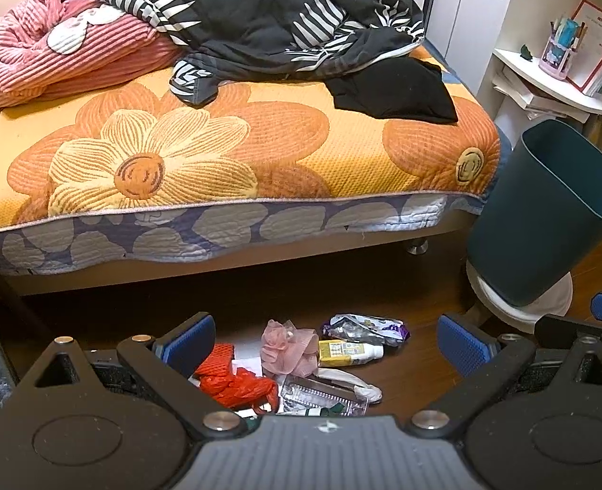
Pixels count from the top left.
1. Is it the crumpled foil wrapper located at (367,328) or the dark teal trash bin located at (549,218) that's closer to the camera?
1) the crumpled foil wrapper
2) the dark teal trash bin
2) the dark teal trash bin
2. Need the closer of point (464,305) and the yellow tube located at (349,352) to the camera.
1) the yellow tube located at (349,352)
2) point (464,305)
1) the yellow tube located at (349,352)
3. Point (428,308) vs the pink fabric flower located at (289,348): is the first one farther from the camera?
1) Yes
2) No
1) Yes
